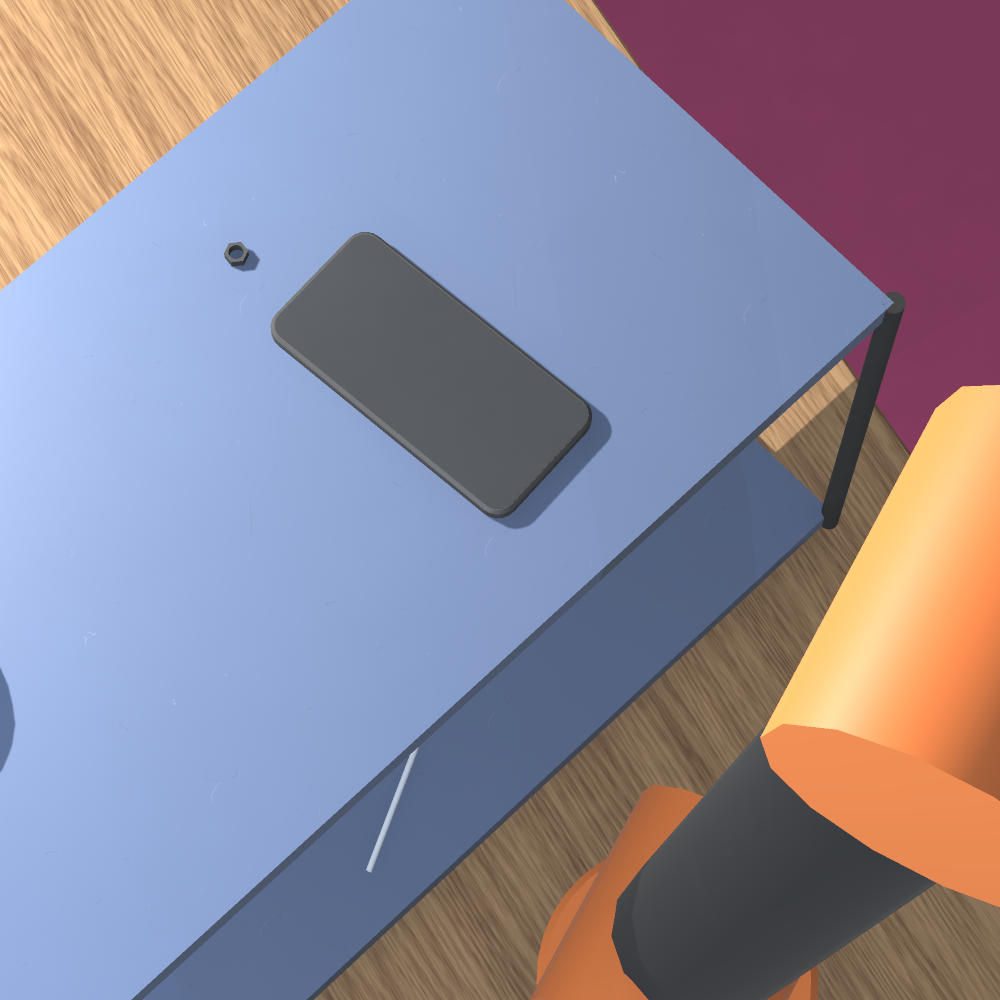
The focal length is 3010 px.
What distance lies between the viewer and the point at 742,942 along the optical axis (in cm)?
119.5

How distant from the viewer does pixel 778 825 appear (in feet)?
3.423

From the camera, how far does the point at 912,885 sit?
103.3 centimetres

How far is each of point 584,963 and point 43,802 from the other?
0.280 m

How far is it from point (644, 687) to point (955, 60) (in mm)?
1082

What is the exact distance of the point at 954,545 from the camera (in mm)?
849

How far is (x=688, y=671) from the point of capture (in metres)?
1.612

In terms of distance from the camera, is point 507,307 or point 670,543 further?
point 670,543

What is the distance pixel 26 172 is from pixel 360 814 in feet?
1.401

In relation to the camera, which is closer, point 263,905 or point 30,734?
point 30,734

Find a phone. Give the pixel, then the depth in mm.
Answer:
[431, 374], 1346 mm

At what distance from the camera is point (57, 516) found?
1.331 m

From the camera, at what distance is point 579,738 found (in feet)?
5.198

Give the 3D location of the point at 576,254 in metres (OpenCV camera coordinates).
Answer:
(0.035, -0.112, 1.375)

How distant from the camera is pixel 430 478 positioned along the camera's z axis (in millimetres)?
1337

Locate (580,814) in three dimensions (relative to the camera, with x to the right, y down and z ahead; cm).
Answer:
(4.2, 16.6, 158.5)

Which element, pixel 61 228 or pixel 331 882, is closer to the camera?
pixel 331 882

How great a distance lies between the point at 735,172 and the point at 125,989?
46.2cm
